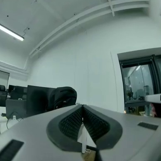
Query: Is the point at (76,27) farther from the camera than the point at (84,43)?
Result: Yep
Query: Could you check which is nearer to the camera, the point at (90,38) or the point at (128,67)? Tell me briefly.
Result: The point at (128,67) is closer to the camera.
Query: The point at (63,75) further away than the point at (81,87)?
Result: Yep
